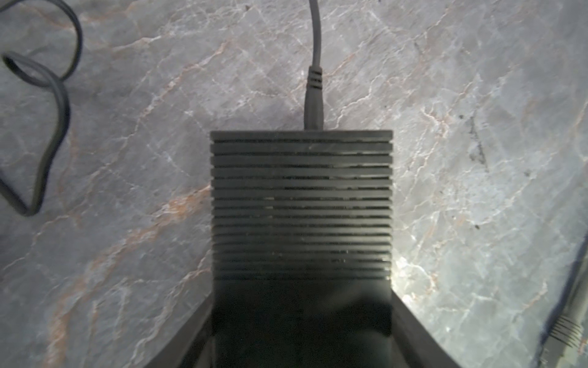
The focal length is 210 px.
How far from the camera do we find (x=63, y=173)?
0.100 metres

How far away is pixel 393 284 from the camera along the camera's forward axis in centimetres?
11.9

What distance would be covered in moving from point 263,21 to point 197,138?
0.242 ft

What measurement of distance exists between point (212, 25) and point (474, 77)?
6.58 inches

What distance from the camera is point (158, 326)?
0.331 ft

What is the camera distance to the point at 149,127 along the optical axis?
10.7 centimetres

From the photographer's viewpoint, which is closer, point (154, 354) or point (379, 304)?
point (379, 304)

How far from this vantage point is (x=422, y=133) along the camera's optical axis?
12.9cm

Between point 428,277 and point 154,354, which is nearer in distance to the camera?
point 154,354

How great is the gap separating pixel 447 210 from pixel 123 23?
20.7 cm

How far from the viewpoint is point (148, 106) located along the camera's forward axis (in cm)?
10.8

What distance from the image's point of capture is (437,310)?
0.399ft

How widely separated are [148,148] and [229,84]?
5.3 centimetres

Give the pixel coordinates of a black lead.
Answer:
(313,105)

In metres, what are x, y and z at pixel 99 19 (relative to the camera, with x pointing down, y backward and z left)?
(-0.078, -0.107, 0.103)

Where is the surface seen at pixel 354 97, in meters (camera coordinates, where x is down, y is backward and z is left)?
(-0.047, -0.124, -0.034)

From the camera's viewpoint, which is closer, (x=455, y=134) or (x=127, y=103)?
(x=127, y=103)

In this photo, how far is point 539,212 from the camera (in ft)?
0.449
